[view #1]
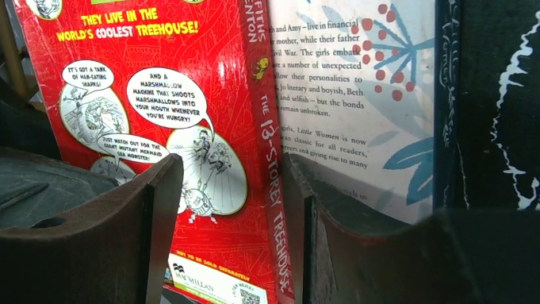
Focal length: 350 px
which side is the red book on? left
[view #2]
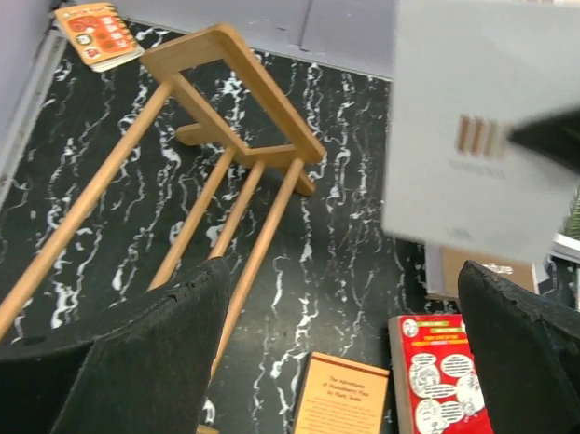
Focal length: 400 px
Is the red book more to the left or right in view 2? right
